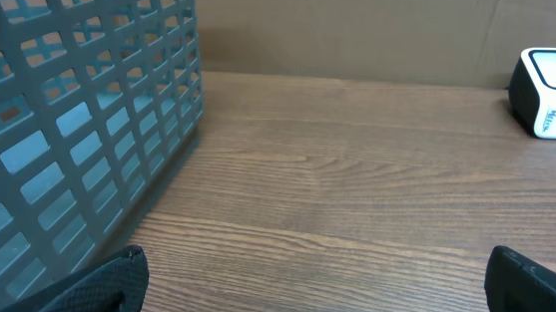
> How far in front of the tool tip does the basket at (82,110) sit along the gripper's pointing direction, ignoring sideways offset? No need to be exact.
The basket at (82,110) is 14 cm ahead.
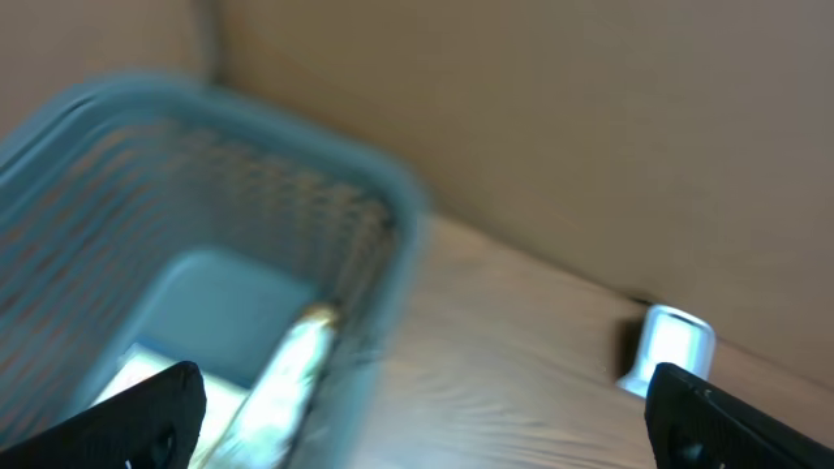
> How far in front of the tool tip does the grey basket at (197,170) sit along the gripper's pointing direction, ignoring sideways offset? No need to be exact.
The grey basket at (197,170) is 34 cm ahead.
